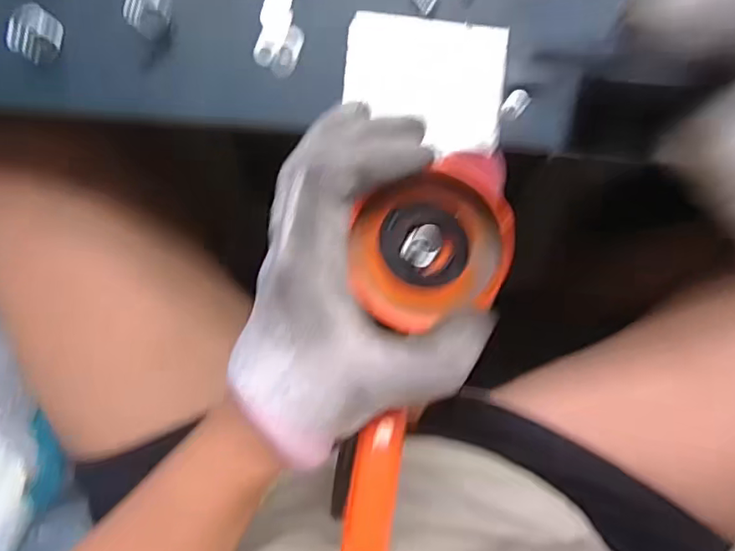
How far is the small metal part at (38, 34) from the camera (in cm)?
25.8
